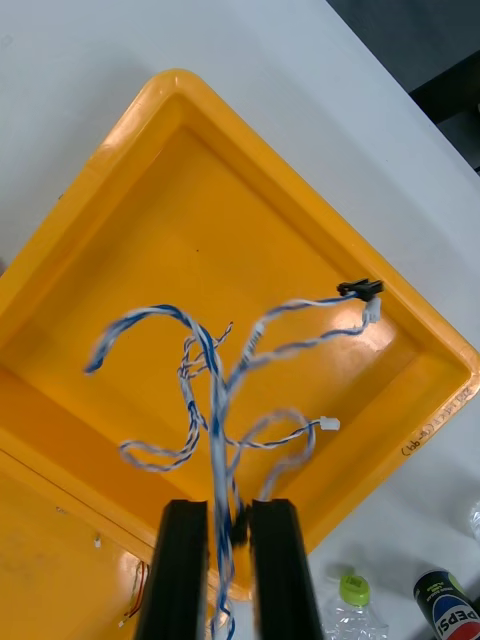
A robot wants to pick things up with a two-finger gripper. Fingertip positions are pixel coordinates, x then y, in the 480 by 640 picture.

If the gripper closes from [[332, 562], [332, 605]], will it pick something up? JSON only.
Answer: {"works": false, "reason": "slips"}

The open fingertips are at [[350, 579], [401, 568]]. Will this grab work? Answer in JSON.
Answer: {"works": false, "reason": "finger_hits_object"}

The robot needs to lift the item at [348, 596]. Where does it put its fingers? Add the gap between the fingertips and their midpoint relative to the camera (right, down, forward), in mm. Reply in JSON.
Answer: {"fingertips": [[344, 605], [355, 557]], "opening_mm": 64, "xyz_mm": [131, 290, 431]}

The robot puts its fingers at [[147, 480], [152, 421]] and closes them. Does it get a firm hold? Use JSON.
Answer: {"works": false, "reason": "misses"}

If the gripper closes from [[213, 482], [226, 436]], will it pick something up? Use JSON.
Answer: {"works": true}

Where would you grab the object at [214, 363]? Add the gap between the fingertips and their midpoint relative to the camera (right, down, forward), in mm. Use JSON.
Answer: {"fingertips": [[199, 457], [239, 457]], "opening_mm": 24, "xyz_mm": [-7, 83, 236]}

